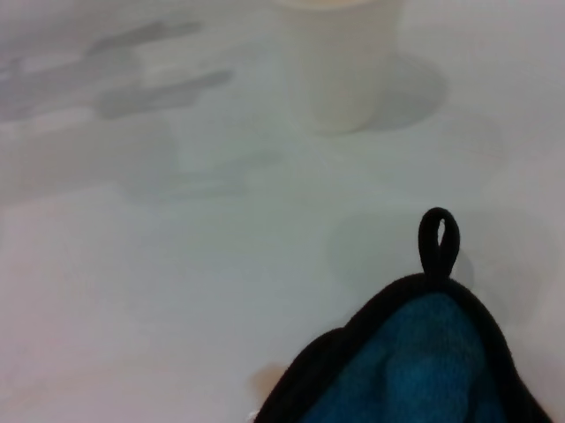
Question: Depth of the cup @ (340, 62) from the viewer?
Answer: 26.2 centimetres

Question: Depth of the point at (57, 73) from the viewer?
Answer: 35.3 centimetres

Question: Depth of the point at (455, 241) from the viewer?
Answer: 25.0 centimetres

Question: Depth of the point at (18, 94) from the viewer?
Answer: 34.3 centimetres

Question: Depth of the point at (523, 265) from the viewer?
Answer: 24.9 centimetres

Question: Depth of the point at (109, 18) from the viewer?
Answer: 38.7 centimetres

